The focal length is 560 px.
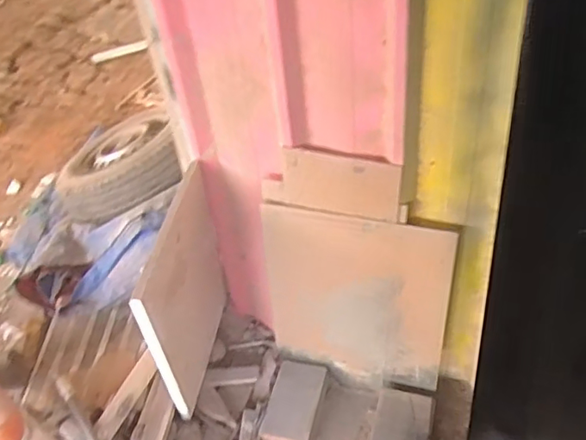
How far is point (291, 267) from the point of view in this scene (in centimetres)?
144.7

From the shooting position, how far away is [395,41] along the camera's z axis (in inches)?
40.43

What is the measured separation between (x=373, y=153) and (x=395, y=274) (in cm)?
32.0

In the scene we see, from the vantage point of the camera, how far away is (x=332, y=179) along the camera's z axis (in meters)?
1.268

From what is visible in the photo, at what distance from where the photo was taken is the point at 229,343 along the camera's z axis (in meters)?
1.693

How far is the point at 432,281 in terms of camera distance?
132.9 cm

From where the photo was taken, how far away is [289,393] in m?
1.578

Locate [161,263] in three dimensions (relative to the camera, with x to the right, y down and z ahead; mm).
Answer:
(-282, 93, 1210)

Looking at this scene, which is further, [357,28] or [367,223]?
[367,223]

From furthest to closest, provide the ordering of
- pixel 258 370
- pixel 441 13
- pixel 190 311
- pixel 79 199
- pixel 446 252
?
pixel 79 199
pixel 258 370
pixel 190 311
pixel 446 252
pixel 441 13

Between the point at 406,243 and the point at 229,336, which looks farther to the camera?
the point at 229,336

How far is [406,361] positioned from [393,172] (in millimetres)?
576

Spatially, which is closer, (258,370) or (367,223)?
(367,223)

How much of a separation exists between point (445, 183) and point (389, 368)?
0.593m

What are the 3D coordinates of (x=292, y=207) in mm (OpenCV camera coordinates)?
(-1, -29, 1326)

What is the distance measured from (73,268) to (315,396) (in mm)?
847

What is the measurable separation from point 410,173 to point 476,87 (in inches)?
8.79

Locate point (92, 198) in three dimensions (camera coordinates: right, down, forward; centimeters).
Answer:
(-66.8, -7.3, 187.8)

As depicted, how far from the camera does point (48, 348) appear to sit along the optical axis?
5.525ft

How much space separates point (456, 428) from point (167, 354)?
76.0cm

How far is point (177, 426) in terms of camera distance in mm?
1478

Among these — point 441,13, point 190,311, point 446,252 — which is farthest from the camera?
point 190,311

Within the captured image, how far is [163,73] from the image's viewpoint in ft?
4.322
